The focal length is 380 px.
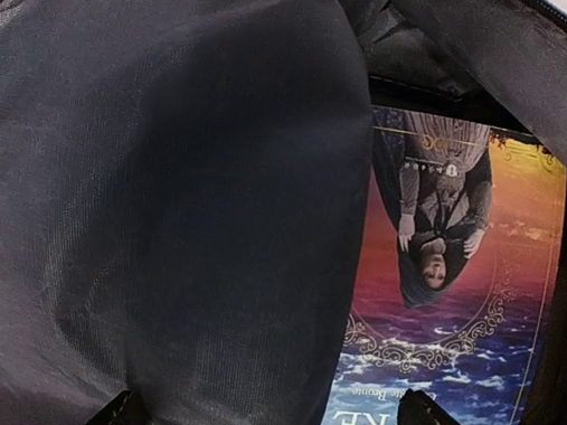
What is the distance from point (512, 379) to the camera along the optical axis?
14.7 centimetres

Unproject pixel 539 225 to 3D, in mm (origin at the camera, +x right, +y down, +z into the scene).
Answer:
(118, 6, 148)

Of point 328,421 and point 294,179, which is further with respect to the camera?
point 328,421

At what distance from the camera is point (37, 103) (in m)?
0.099

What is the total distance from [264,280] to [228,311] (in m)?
0.012

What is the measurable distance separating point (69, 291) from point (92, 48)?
0.072 metres

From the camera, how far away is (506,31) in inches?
5.05

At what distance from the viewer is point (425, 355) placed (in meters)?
0.152

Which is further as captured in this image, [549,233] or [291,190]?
[549,233]

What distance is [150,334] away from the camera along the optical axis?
0.095 m

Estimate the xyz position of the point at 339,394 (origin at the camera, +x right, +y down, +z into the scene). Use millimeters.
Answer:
(25, 80, 154)

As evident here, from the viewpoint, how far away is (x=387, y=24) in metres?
0.178

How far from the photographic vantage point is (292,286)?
95mm

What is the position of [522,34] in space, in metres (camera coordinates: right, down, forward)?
(0.099, -0.074, 0.124)

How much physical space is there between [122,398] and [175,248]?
0.041 m

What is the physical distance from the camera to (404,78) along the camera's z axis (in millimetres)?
186

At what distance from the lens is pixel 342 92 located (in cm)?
9.6

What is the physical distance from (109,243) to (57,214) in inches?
0.76

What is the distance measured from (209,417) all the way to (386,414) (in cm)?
9.5

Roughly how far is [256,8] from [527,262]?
0.499 feet

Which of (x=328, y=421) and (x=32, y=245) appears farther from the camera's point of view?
(x=328, y=421)
